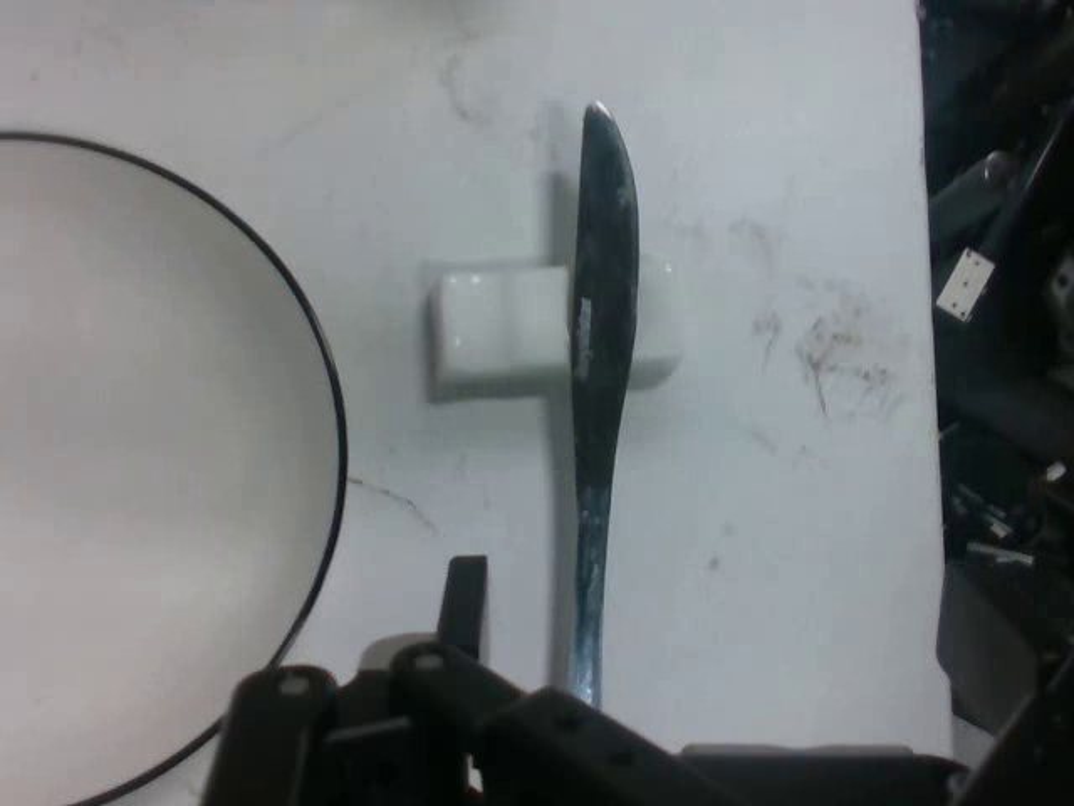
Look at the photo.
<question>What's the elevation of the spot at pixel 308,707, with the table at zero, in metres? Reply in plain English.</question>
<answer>It's 0.179 m up.</answer>
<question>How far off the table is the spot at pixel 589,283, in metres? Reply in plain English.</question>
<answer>Its height is 0.021 m.</answer>
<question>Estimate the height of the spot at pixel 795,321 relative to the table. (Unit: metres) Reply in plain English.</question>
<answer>It's 0.000 m up.</answer>
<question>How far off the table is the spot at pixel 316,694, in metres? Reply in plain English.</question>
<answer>It's 0.176 m up.</answer>
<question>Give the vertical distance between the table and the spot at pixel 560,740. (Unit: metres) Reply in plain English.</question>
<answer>It's 0.193 m up.</answer>
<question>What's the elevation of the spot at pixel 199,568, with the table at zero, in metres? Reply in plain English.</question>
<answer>Its height is 0.000 m.</answer>
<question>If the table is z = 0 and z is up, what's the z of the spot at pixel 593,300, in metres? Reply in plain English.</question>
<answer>It's 0.021 m up.</answer>
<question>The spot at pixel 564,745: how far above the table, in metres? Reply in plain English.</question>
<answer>Its height is 0.195 m.</answer>
